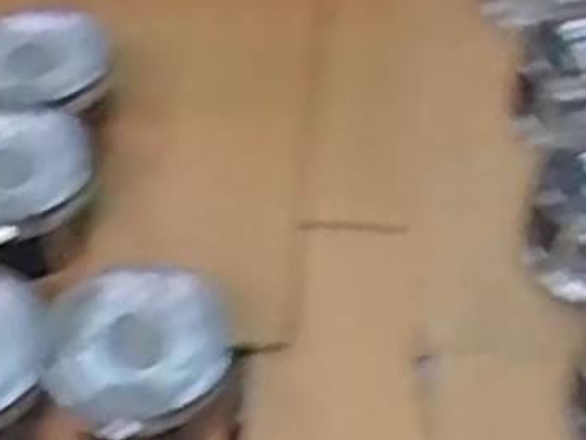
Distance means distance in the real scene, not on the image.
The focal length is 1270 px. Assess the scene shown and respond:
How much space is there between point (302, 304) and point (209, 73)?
0.760 ft

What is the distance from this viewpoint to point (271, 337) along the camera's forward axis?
716 millimetres

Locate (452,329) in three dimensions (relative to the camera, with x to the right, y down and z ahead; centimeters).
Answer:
(8.1, 5.6, 66.0)

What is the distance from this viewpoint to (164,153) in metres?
0.818

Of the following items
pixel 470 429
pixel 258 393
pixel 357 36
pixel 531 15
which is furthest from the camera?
pixel 357 36

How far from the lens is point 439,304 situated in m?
0.702

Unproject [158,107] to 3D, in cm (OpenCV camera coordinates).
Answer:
(-9.4, -7.8, 87.9)

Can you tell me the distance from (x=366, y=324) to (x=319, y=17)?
0.277 m

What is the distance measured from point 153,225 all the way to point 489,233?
21.2 cm

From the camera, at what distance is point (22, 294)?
653mm

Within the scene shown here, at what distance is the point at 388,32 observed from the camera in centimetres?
86.9

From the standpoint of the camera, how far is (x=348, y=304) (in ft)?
2.352

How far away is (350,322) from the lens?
708 mm

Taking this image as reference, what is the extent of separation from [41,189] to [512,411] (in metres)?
0.289

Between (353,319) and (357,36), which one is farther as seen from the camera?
(357,36)

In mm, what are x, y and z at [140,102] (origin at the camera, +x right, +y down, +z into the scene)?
(-107, -82, 882)

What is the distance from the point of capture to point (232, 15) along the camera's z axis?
0.906 metres

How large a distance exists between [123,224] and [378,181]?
163 millimetres

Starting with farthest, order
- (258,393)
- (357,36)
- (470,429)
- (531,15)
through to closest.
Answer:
(357,36)
(531,15)
(258,393)
(470,429)

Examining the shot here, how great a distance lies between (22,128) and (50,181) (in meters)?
0.044

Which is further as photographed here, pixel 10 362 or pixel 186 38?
pixel 186 38

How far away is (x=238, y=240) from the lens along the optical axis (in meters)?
0.777

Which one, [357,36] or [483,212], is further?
[357,36]
